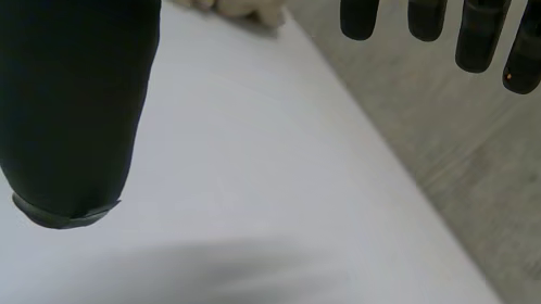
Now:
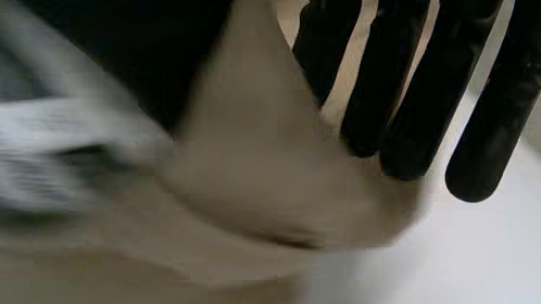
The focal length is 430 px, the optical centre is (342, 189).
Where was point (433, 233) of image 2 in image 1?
out of view
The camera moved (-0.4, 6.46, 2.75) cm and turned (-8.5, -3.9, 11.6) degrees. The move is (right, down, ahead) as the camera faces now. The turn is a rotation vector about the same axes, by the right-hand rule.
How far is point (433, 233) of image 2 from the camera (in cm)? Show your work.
Match in image 1: out of view, so can't triangulate
Estimated depth ≈ 28.2 cm
